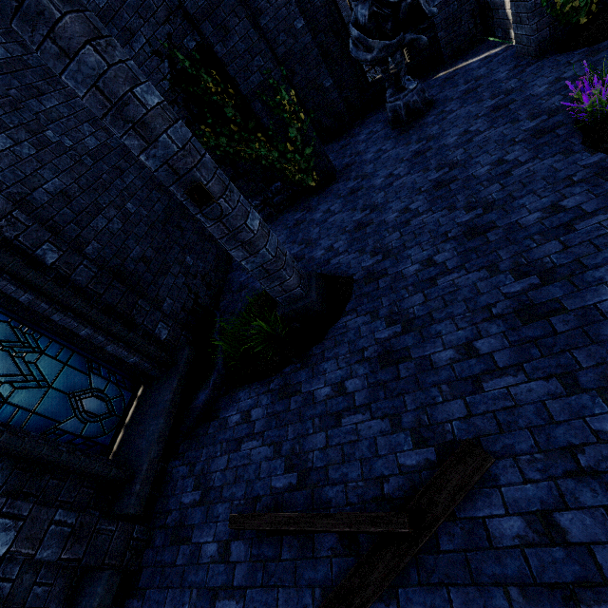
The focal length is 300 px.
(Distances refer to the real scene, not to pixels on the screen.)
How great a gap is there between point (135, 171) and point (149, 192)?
1.56 feet

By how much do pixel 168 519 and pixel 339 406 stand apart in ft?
8.98

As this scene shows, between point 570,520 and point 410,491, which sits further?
point 410,491

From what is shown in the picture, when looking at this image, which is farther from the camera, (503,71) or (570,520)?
(503,71)

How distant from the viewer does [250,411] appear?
4352mm

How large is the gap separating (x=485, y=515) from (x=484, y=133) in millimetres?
5873

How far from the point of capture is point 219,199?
3455 mm

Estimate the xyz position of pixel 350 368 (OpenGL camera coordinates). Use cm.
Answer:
(58, -81, -385)

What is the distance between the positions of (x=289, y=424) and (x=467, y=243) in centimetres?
332

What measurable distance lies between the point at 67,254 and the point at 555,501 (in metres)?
6.10

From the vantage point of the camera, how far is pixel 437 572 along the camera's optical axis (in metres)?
2.25

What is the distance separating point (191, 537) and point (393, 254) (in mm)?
4620

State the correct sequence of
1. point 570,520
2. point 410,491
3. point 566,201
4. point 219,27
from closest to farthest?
point 570,520 → point 410,491 → point 566,201 → point 219,27

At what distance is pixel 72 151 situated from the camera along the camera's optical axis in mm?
5270

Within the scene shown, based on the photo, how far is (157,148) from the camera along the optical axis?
121 inches

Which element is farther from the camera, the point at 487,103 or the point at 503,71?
the point at 503,71

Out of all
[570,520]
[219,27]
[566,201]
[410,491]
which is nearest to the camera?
[570,520]

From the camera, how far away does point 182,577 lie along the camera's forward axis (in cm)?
335

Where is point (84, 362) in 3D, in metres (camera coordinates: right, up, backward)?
(-3.27, -0.87, -4.52)

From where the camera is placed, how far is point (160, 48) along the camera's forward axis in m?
6.23

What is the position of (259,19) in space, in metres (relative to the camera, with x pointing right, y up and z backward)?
(-1.14, 7.37, -7.87)

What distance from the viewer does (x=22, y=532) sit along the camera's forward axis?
302 cm

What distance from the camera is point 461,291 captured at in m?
3.64
